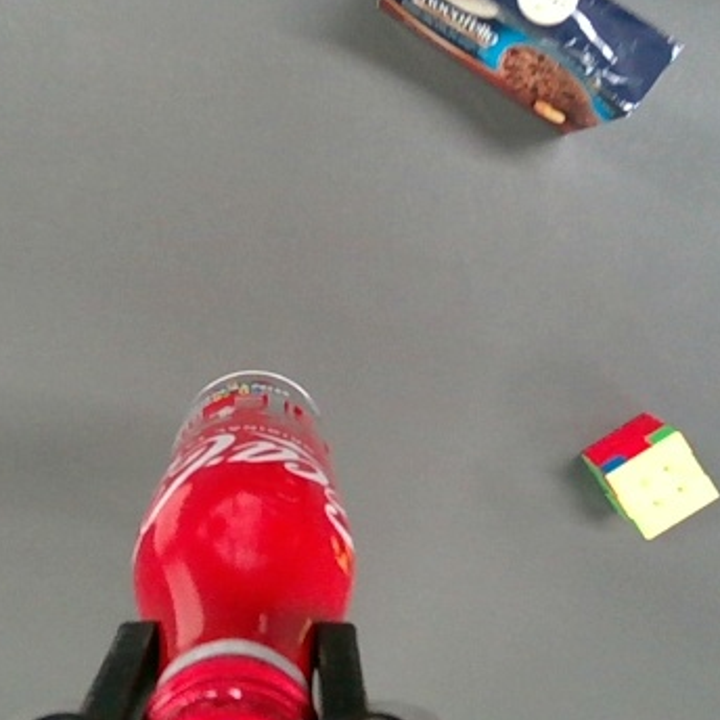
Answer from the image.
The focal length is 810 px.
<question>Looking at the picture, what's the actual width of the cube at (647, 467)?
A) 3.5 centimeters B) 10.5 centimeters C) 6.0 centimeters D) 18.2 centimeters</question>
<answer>C) 6.0 centimeters</answer>
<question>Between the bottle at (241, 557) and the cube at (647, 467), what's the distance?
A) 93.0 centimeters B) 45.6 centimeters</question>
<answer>B) 45.6 centimeters</answer>
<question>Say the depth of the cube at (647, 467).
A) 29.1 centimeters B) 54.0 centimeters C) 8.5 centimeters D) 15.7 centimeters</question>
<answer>B) 54.0 centimeters</answer>
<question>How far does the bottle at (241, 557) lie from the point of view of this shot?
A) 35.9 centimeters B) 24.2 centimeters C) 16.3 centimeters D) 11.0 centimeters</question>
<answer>C) 16.3 centimeters</answer>
